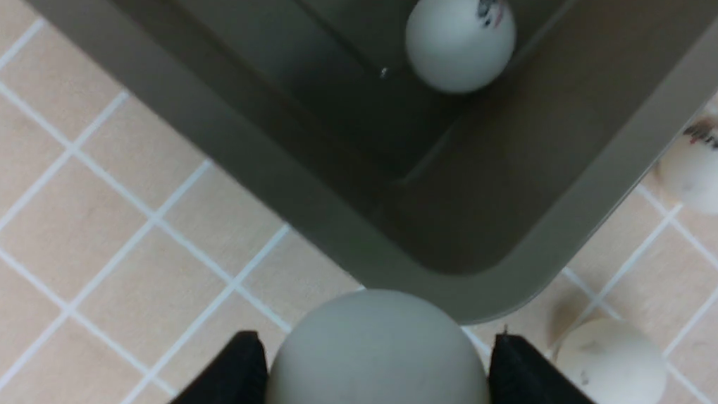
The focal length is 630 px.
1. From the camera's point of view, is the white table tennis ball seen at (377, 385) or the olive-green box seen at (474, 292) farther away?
olive-green box
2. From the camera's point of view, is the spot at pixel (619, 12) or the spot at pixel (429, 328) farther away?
spot at pixel (619, 12)
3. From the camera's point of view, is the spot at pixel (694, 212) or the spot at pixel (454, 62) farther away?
spot at pixel (694, 212)
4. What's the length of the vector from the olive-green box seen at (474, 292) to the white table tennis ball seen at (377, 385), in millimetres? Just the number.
76
